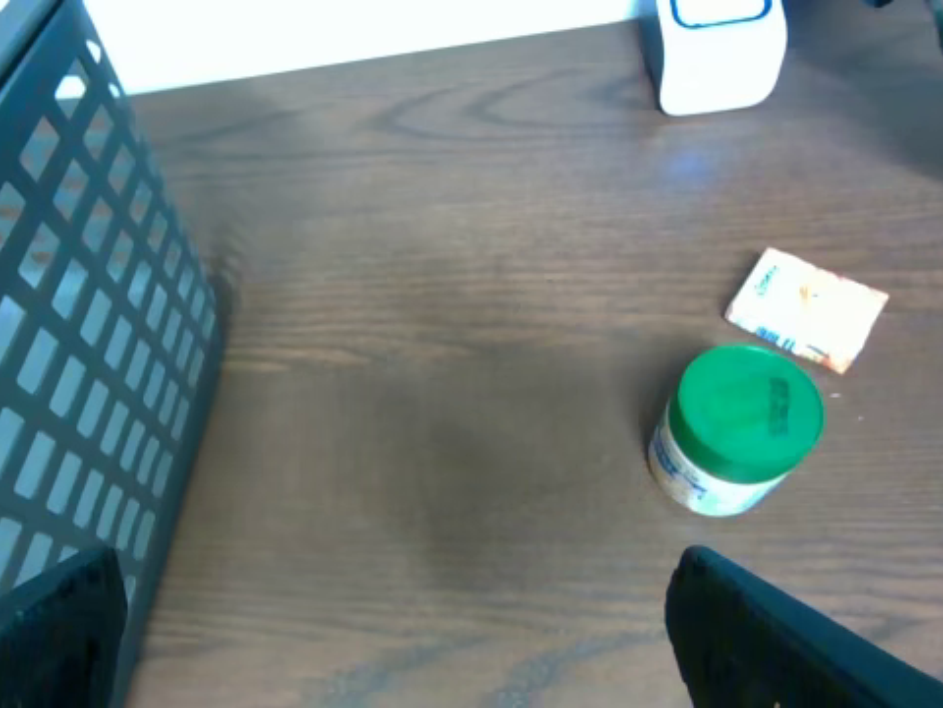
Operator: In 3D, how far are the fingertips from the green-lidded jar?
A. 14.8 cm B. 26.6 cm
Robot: B
